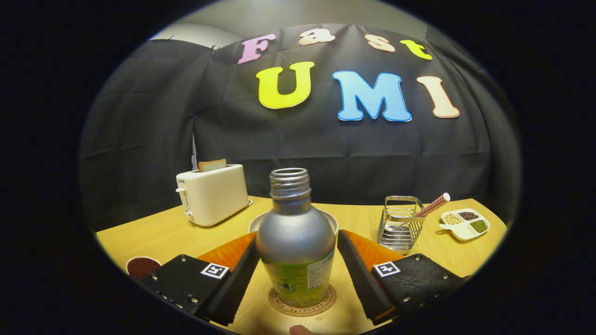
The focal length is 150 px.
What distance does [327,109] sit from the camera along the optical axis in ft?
1.987

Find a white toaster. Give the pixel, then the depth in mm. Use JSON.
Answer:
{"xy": [212, 195], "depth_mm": 351}

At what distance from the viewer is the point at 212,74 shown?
78.2cm

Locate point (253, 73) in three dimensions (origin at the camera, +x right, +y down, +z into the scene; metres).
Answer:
(-0.288, -0.685, 0.687)

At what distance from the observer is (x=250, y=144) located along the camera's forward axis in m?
0.731

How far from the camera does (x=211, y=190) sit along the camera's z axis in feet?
1.150

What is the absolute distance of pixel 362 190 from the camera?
0.607m

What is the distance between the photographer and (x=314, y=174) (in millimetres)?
656

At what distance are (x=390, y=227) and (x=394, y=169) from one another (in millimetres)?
416

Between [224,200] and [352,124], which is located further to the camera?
[352,124]

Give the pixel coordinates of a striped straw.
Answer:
(434, 204)

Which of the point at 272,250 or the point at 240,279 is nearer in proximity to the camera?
the point at 240,279

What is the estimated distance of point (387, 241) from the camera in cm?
21.7

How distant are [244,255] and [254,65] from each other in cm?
105.4

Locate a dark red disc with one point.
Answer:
(141, 266)

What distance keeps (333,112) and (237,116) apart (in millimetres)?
513

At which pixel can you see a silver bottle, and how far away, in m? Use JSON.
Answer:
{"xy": [295, 237], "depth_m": 0.097}

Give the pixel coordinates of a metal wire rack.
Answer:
[399,223]

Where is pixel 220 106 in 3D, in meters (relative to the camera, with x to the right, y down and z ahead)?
(-0.504, -0.477, 0.770)

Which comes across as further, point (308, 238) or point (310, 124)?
point (310, 124)

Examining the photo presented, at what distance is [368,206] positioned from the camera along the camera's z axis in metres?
0.416

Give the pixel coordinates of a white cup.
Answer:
[331, 221]

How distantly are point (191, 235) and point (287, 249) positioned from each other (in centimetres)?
32.8
